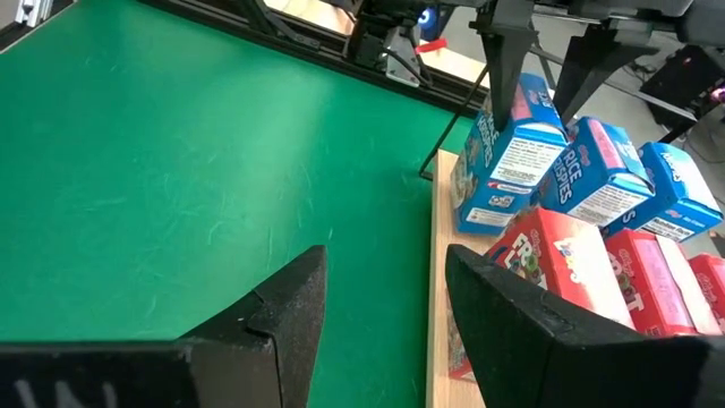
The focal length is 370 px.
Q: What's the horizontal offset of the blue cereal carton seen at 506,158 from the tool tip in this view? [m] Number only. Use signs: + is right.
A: 0.095
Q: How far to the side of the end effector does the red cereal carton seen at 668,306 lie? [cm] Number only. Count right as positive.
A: 15.7
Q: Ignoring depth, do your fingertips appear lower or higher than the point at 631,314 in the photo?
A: higher
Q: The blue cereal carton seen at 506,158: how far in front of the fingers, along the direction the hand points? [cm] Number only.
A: 16.5
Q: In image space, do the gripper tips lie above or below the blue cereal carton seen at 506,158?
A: below
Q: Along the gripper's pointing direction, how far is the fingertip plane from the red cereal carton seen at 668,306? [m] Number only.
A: 0.070
